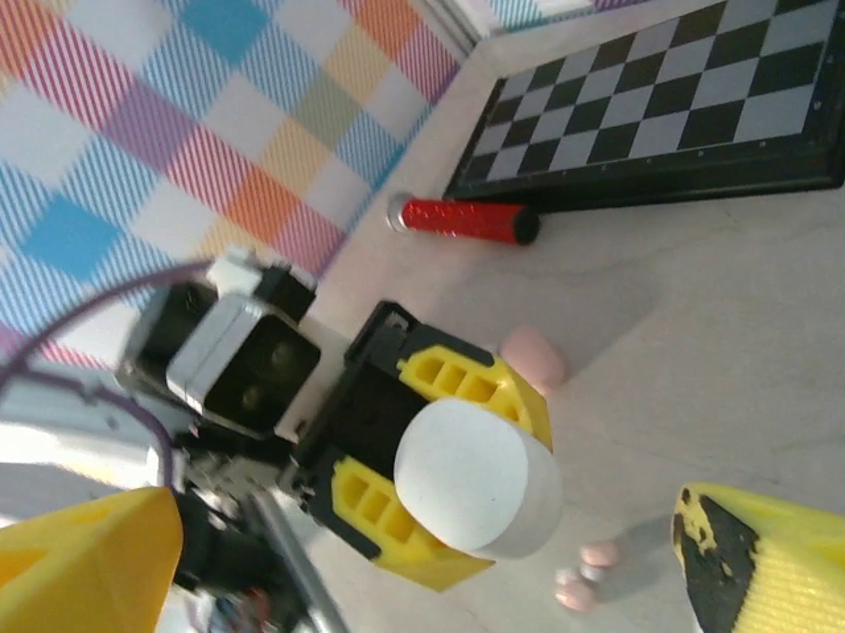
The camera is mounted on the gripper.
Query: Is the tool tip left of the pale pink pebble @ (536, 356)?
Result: yes
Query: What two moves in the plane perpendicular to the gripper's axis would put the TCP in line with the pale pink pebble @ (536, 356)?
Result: 93 millimeters right / 138 millimeters down
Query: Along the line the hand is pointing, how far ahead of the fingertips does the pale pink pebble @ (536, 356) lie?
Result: 290 millimeters
